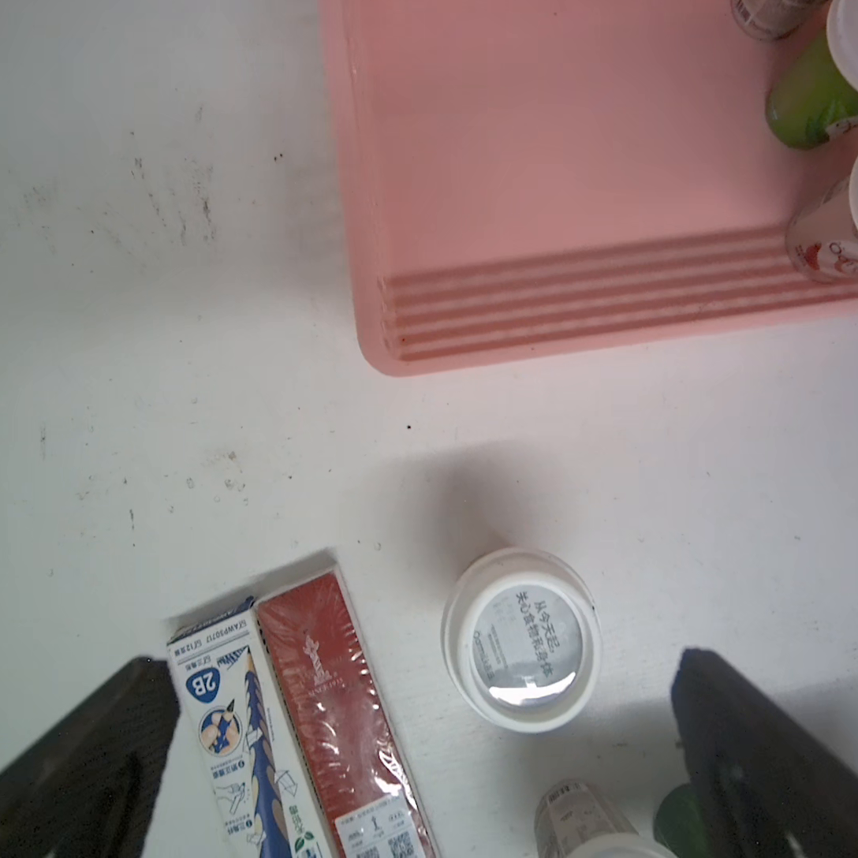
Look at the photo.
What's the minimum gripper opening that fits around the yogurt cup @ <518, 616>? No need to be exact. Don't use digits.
Seven centimetres.
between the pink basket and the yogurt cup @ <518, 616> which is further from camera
The pink basket.
